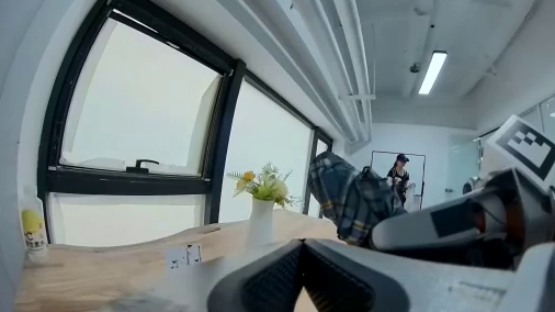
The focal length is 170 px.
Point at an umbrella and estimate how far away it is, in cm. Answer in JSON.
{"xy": [347, 198], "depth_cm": 15.4}
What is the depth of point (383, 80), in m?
3.03
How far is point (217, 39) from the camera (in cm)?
83.1
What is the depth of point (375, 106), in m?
3.49
